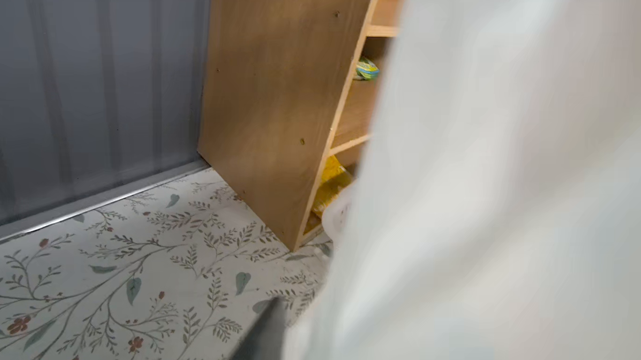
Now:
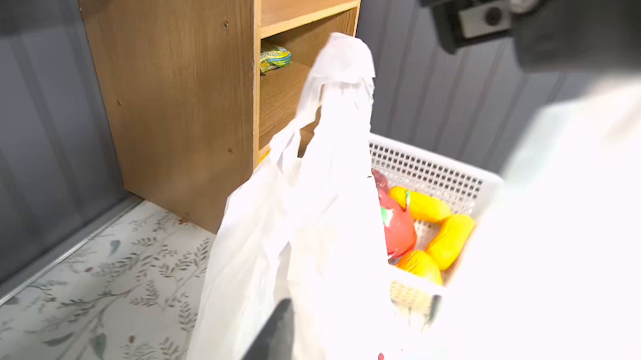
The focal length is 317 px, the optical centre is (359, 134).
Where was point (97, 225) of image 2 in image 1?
[166, 176]
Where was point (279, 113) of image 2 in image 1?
[356, 120]
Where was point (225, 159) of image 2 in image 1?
[294, 148]
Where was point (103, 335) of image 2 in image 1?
[138, 280]
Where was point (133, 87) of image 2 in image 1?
[234, 58]
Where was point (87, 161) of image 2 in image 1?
[175, 115]
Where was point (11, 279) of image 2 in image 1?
[85, 198]
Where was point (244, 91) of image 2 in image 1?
[335, 84]
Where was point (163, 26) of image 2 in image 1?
[278, 5]
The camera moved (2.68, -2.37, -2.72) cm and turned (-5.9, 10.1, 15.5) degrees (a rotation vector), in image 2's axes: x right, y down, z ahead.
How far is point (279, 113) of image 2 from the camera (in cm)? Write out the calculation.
Same point in image 1: (356, 120)
Lens distortion: small
With the camera's turn undone = (356, 120) rotated by (5.9, -10.1, -15.5) degrees = (292, 96)
Parallax in y = 96 − 113 = -17 px
Pixels from centre = 96 − 134 = -38 px
Depth = (focal length × move down − pixels from centre × move ahead) ÷ parallax = (317 × (-2.37) − (-38) × (-2.72)) ÷ (-17) = (-751.29 − 103.36) ÷ (-17) = -854.65 ÷ (-17) = 50.3 cm
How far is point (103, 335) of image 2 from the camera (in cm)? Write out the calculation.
Same point in image 1: (138, 280)
Lens distortion: small, but non-square pixels can throw off triangulation
Depth by eye ≈ 37.2 cm
